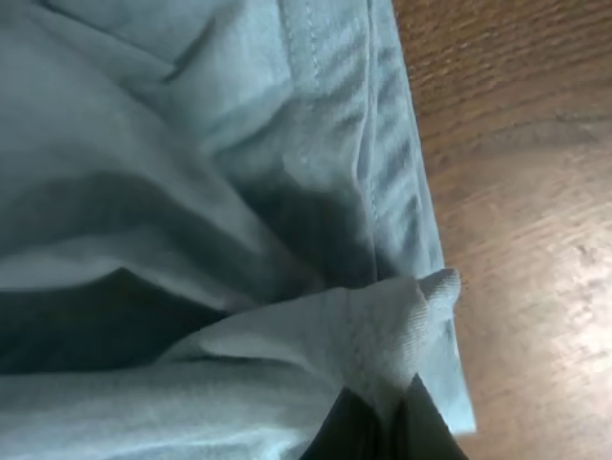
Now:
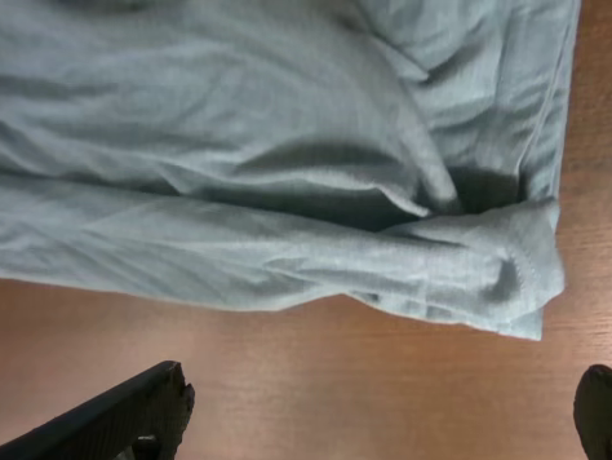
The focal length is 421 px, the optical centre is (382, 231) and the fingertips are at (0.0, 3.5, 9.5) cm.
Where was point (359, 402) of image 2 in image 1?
out of view
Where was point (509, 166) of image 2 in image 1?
[343, 179]
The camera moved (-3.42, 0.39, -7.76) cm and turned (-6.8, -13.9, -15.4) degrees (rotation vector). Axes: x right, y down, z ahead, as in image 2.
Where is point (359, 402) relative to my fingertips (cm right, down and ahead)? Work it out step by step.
Match in image 1: out of view, so can't triangulate
Depth ≈ 27.4 cm
Right of the camera = (x − centre x) × depth ÷ focal length = (359 − 382) × 27.4 ÷ 421 = -1.5 cm
Down from the camera = (y − centre y) × depth ÷ focal length = (402 − 231) × 27.4 ÷ 421 = 11.1 cm
From the fingertips = (right, down, depth) − fingertips = (-1.5, 11.1, 27.4) − (0.0, 3.5, 9.5) = (-1.5, 7.6, 17.9) cm
Between the fingers? no
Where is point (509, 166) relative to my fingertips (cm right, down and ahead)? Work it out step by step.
Match in image 1: (343, 179)
Lens distortion: small
Corrected for the turn = (343, 179) rotated by (6.8, 13.9, 15.4) degrees = (468, 132)
Shift in x = 468 − 509 = -41 px
Pixels from centre = 468 − 382 = 86 px
Depth = (focal length × move right − pixels from centre × move ahead) ÷ shift = (421 × (-3.42) − 86 × (-7.76)) ÷ (-41) = (-1439.82 − (-667.36)) ÷ (-41) = -772.46 ÷ (-41) = 18.8 cm
Right of the camera = (x − centre x) × depth ÷ focal length = (509 − 382) × 18.8 ÷ 421 = 5.7 cm
Down from the camera = (y − centre y) × depth ÷ focal length = (166 − 231) × 18.8 ÷ 421 = -2.9 cm
From the fingertips = (right, down, depth) − fingertips = (5.7, -2.9, 18.8) − (0.0, 3.5, 9.5) = (5.7, -6.4, 9.3) cm
Between the fingers? no
